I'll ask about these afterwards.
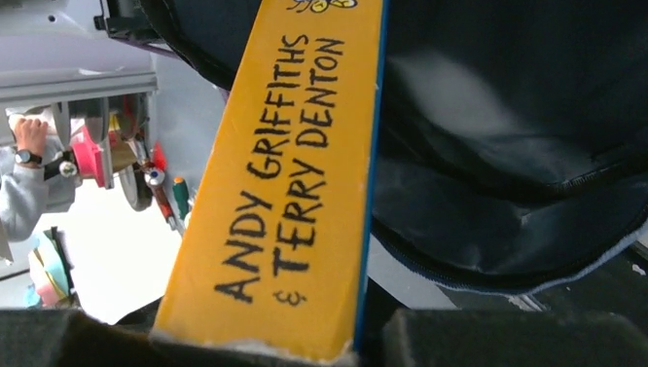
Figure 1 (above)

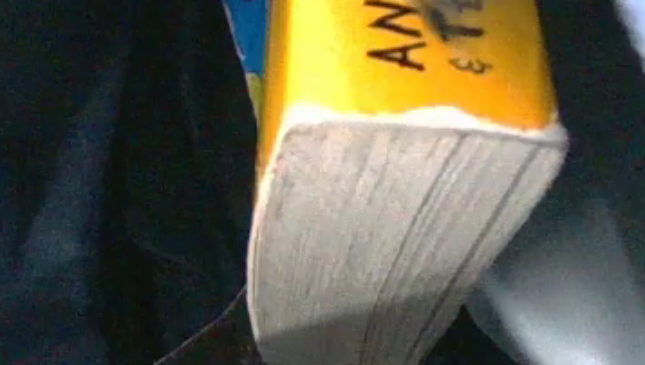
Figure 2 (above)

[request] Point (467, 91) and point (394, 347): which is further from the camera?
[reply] point (394, 347)
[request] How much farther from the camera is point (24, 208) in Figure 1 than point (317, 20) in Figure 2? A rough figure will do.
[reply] 108 centimetres
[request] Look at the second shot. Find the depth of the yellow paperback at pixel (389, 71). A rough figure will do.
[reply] around 7 centimetres
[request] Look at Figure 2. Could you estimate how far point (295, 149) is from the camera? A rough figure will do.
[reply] around 7 centimetres
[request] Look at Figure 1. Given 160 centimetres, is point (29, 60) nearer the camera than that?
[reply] yes
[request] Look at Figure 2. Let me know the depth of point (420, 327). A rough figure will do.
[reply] around 9 centimetres
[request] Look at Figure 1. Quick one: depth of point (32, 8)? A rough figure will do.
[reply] around 36 centimetres
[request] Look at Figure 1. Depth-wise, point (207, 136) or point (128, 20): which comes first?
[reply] point (128, 20)
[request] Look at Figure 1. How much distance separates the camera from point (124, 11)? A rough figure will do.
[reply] around 38 centimetres
